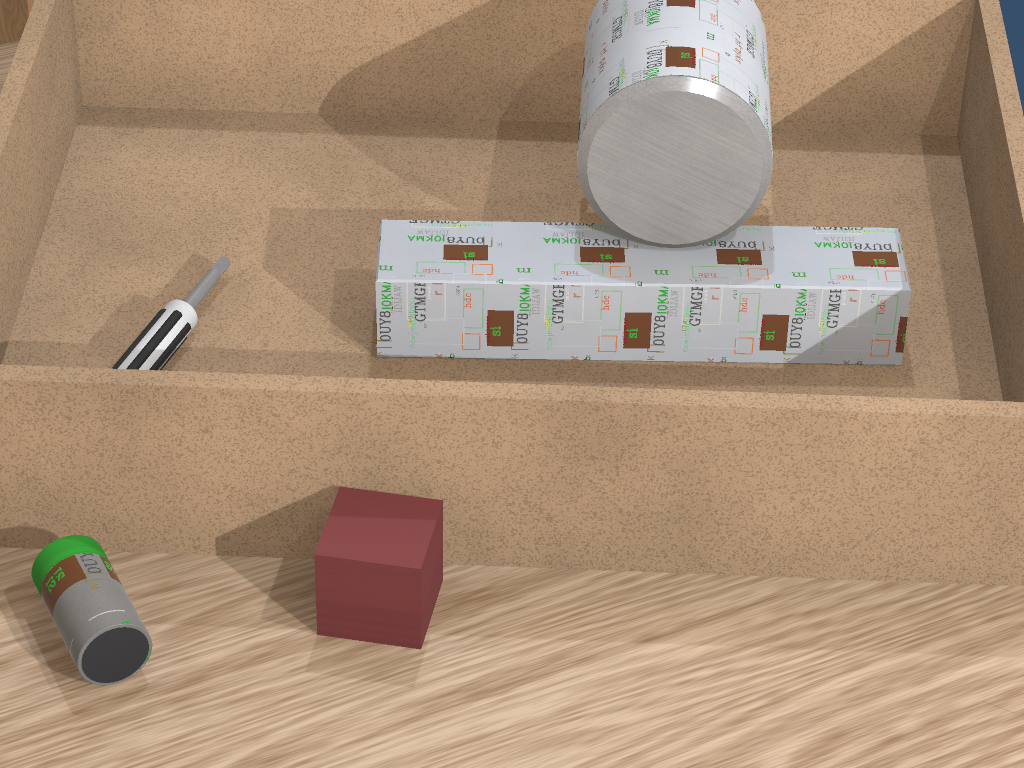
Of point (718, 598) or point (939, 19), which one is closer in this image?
point (718, 598)

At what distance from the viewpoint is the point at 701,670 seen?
0.907 meters

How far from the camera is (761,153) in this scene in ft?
3.304

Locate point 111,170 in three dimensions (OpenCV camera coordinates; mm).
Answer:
(-170, -91, 1141)

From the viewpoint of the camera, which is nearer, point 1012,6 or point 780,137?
point 780,137

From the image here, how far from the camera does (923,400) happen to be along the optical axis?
0.905m

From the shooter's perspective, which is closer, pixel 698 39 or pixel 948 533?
pixel 948 533

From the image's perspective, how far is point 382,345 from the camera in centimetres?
103.5

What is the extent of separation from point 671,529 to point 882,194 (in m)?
0.260

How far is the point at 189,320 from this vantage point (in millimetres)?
1039

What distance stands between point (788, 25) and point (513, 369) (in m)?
0.217

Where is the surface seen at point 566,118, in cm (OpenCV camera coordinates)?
(2.4, -11.6, 117.6)

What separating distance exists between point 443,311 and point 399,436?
12.0 cm

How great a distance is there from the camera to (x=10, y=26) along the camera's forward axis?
257.0cm

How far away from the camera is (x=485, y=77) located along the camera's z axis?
116.5 centimetres

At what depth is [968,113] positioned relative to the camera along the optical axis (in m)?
1.141

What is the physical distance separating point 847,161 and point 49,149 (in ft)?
1.110
